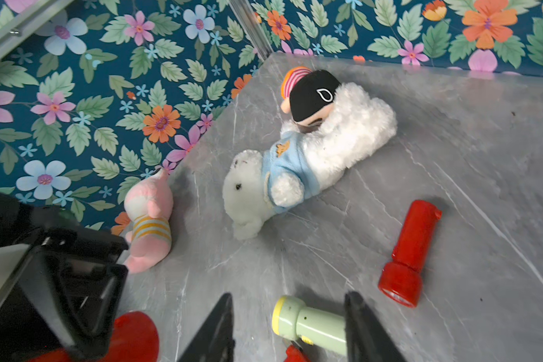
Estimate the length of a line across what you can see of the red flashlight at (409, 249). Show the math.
True size ~ 12.2 cm
Edges: (395, 301), (424, 201)
Size in the image = sqrt((424 - 395)**2 + (301 - 201)**2) = 104 px
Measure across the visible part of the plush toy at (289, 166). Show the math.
True size ~ 28.7 cm
Edges: (225, 209), (385, 103)
Size in the image = sqrt((385 - 225)**2 + (209 - 103)**2) = 192 px
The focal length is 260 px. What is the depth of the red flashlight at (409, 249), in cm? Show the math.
Depth = focal length * true size / size in the image = 260 * 12.2 / 104 = 30.5 cm
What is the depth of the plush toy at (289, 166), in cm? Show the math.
Depth = focal length * true size / size in the image = 260 * 28.7 / 192 = 38.9 cm
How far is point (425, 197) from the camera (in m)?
0.379
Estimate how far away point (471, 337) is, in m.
0.278
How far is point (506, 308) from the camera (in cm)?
27.8
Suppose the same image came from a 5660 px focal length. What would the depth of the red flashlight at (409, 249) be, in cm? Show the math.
Depth = focal length * true size / size in the image = 5660 * 12.2 / 104 = 664.0 cm
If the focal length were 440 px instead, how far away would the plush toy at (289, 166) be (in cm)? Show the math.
Depth = focal length * true size / size in the image = 440 * 28.7 / 192 = 65.8 cm
